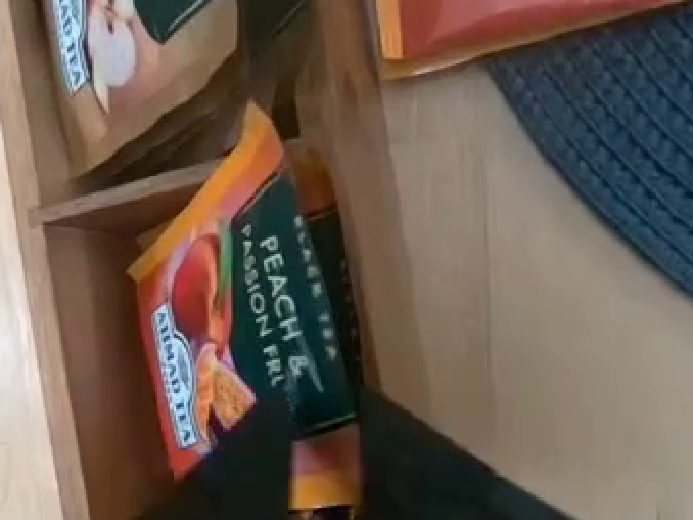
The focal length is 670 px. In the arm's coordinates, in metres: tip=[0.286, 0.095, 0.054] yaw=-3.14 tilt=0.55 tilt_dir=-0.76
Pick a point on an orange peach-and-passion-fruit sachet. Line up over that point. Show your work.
Orange peach-and-passion-fruit sachet: pixel (252, 349)
Spot straight below the gripper: (318, 438)
Offset right in the picture ~ -0.010 m
Offset up in the picture ~ 0.015 m
Picture right, in the arm's axes = (cos(yaw), sin(yaw)) = (cos(-3.14), sin(-3.14)) = (-1.000, -0.002)
Picture up, in the arm's axes = (-sin(yaw), cos(yaw)) = (0.002, -1.000)
Move = offset right * picture right + offset up * picture up = -0.010 * (-1.000, -0.002) + 0.015 * (0.002, -1.000) = (0.010, -0.015) m
Goal = tip + move = (0.286, 0.095) + (0.010, -0.015) = (0.296, 0.080) m
Distance to move = sqrt(0.010**2 + (-0.015)**2) = 0.018 m
Already lined up (within 0.02 m)? 0.018 < 0.02, so yes
